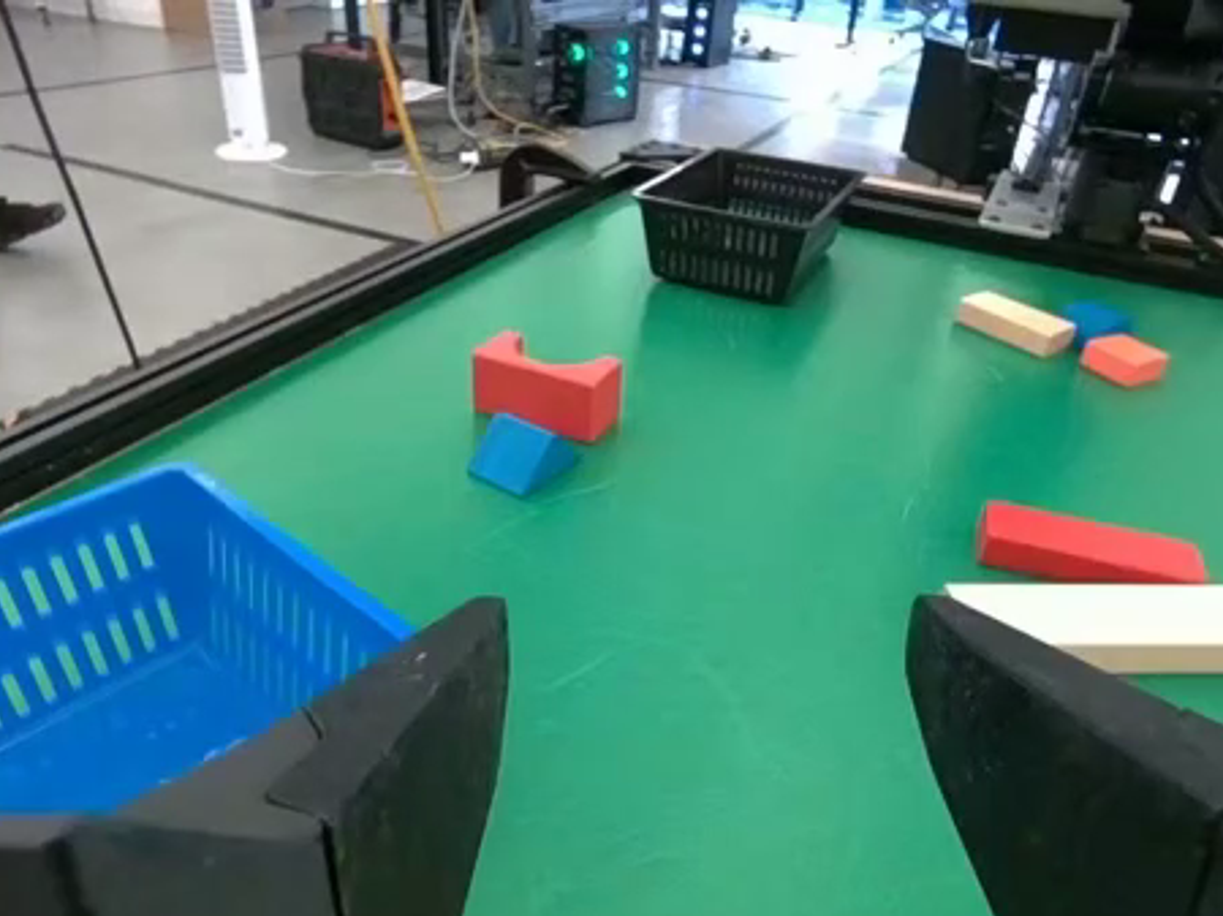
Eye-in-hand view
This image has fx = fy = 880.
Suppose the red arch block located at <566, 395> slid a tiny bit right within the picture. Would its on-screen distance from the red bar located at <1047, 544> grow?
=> No
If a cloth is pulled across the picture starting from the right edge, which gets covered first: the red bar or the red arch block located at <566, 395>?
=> The red bar
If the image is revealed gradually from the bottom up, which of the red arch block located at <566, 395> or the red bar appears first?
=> The red bar
